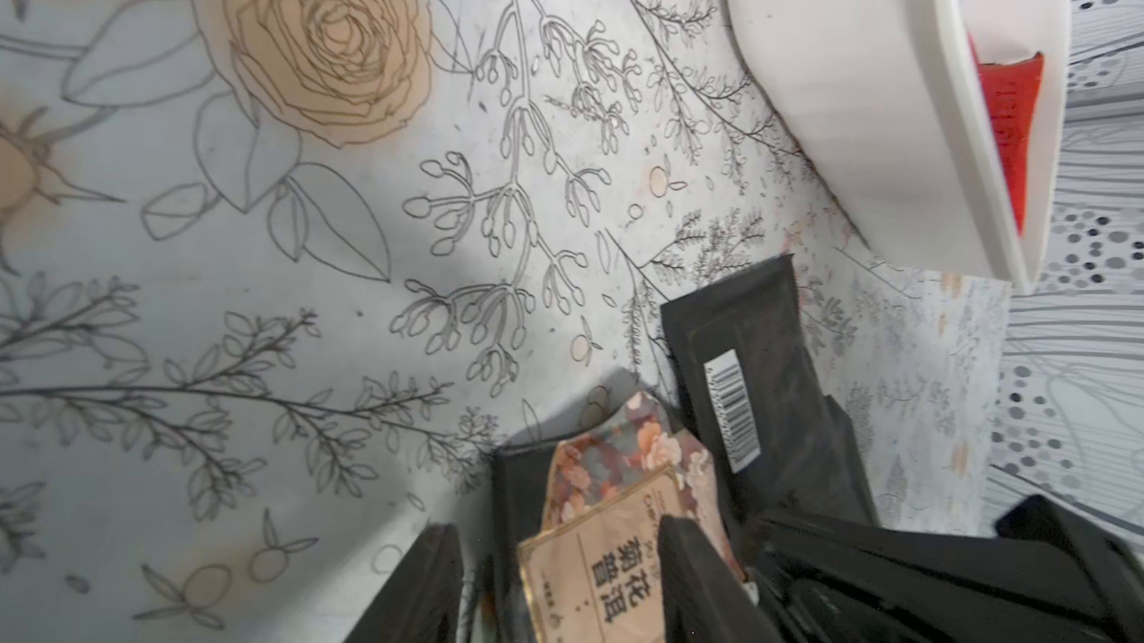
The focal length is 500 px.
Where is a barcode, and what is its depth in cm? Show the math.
Pixel: (722, 370)
Edges: (718, 357), (748, 465)
Size in pixels = √((748 - 718)² + (465 - 357)²) = 112 px
True size ≈ 3.6 cm
Depth = focal length · true size / size in pixels = 500 · 3.6 / 112 = 16.1 cm
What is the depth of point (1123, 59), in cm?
58.5
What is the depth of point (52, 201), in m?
0.07
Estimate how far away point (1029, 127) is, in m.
0.26
